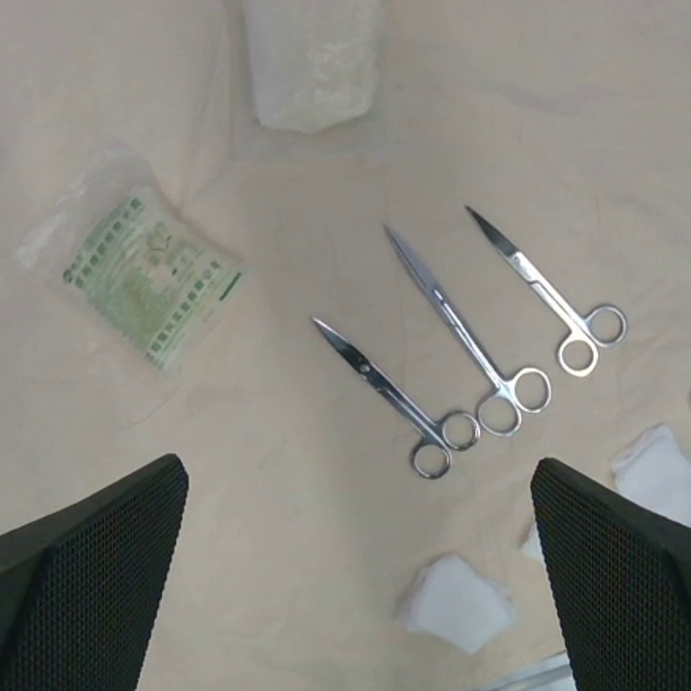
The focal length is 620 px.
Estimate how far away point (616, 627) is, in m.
0.101
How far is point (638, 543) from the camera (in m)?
0.092
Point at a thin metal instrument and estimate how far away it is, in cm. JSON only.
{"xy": [435, 432], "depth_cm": 41.1}
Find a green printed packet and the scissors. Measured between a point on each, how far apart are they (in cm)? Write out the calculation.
Green printed packet: at (144, 271), depth ≈ 35.6 cm
Scissors: at (581, 326), depth ≈ 40.8 cm
Gap in the image plane ≈ 27.4 cm
Depth gap = 40.8 - 35.6 = 5.2 cm
Total distance = sqrt(gap in the image plane^2 + depth gap^2) = sqrt(27.4^2 + 5.2^2) = 27.9 cm
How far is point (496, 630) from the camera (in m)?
0.431
